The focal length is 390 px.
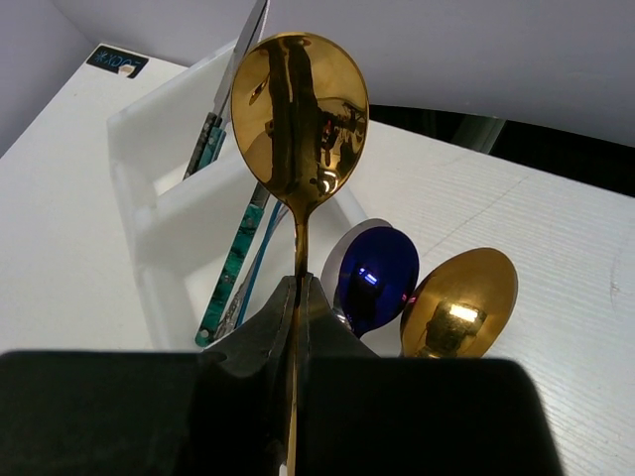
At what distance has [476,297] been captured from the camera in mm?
184

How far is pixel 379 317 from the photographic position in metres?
0.20

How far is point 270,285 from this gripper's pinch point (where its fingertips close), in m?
0.17

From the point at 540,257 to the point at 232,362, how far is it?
0.26 meters

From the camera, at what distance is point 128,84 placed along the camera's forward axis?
1.568ft

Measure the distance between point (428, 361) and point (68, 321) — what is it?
405 millimetres

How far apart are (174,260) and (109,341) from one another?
3.87 inches

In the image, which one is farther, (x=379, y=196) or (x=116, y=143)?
(x=116, y=143)

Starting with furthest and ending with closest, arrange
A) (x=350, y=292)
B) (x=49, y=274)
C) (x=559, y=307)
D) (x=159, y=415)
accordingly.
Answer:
(x=49, y=274) > (x=559, y=307) > (x=350, y=292) > (x=159, y=415)

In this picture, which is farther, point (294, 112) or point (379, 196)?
point (379, 196)

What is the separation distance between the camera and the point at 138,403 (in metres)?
0.03

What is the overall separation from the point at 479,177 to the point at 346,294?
0.543ft

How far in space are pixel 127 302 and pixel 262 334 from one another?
302mm

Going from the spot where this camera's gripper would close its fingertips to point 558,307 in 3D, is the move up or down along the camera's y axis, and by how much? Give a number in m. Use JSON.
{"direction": "down", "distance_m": 0.025}

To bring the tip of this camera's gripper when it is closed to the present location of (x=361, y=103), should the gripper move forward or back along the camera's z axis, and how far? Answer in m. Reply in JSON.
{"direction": "back", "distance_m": 0.037}

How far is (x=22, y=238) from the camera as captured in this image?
1.373ft

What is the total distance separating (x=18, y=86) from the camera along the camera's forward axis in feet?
1.66

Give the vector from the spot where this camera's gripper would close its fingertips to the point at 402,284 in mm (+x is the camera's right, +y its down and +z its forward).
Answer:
(50, 4, 53)

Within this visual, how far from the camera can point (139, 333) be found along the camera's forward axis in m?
0.33

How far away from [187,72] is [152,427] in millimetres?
353

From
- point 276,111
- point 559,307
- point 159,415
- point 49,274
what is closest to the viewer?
point 159,415

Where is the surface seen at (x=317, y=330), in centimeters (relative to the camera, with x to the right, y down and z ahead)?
(0.0, 2.0, 9.2)

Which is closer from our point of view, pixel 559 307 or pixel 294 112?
pixel 294 112

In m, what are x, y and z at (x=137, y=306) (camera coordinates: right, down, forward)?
(-0.158, 0.055, 0.339)

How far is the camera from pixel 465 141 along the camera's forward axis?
336mm

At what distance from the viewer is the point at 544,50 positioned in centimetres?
25.4

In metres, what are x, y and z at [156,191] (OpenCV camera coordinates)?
(-0.159, -0.051, 0.381)
